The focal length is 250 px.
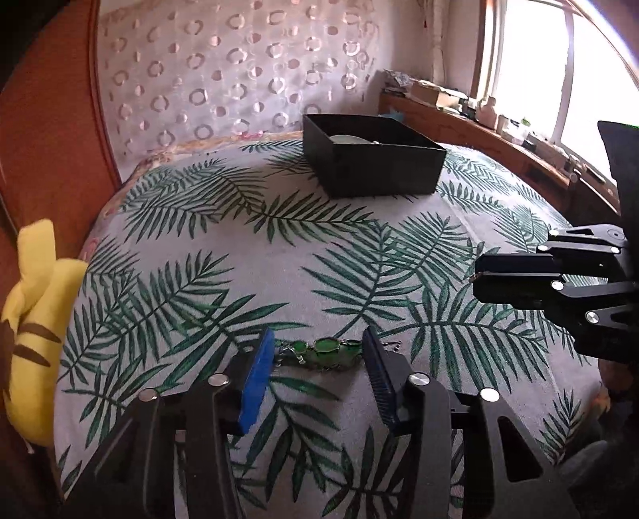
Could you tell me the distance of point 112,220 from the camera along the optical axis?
203 millimetres

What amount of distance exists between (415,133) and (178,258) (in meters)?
0.29

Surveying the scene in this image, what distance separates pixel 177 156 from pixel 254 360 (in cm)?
128.8

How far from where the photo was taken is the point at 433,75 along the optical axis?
1.41 meters

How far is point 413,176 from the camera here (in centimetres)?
22.5

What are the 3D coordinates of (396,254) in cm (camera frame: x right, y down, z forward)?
(5.8, -1.3, 17.8)

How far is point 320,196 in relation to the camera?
22.9cm

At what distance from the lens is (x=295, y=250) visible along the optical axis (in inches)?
6.97

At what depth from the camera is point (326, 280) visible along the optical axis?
15.9 cm

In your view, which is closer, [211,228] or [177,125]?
[211,228]

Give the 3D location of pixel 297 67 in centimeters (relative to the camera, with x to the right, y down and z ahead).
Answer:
(-17.2, -166.0, 147.3)

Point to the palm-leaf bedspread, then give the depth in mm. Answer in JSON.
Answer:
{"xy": [280, 248], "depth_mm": 179}

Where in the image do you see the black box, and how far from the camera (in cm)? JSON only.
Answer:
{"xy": [376, 176], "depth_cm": 21.6}

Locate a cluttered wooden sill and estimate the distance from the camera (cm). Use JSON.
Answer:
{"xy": [499, 132], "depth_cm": 109.4}

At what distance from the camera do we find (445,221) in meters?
0.21

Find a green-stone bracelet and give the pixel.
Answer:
(328, 349)

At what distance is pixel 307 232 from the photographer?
0.19 metres

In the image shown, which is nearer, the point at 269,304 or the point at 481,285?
the point at 481,285

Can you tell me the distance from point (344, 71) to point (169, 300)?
2.26 m

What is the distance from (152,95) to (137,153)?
1.725ft

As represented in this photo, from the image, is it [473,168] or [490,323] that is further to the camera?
[473,168]

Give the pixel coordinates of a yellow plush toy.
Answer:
(32, 351)
